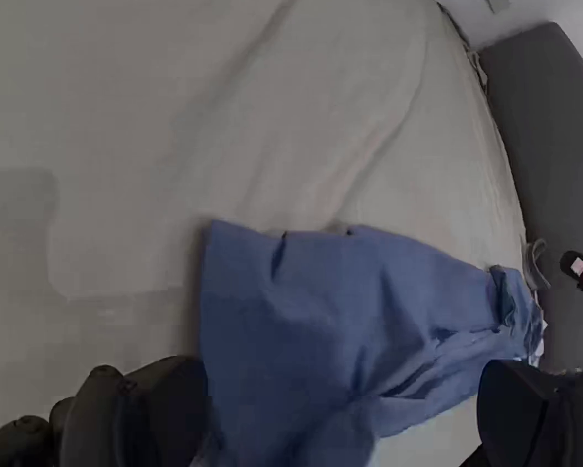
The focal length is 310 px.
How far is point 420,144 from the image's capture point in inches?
14.23

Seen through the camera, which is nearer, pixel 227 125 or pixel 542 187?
pixel 227 125

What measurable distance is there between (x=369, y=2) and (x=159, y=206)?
1.489ft

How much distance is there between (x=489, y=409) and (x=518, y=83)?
1484 millimetres

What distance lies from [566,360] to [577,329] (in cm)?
11.0

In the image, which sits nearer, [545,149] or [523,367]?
[523,367]

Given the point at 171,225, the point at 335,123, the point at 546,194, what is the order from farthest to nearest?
the point at 546,194, the point at 335,123, the point at 171,225

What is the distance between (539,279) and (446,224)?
0.687m

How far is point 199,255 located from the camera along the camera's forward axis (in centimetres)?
14.4

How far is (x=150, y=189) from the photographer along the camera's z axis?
134mm

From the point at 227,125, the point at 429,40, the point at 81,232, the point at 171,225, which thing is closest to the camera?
the point at 81,232

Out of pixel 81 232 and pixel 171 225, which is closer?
pixel 81 232

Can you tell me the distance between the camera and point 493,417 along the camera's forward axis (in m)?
0.072

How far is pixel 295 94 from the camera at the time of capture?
0.214m

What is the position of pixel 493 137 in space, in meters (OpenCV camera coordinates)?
(0.668, -0.326, 0.874)

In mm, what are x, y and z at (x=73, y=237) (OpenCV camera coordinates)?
(-87, 3, 107)

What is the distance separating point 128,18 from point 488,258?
575 millimetres

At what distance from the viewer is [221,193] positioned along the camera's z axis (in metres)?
0.158

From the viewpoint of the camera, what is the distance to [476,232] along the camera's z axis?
451 mm

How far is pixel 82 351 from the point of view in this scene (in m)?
0.100

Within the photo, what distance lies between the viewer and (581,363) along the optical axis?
64.6cm

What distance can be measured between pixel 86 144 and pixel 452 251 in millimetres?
376

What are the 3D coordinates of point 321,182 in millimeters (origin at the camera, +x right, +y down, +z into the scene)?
(20, -35, 212)
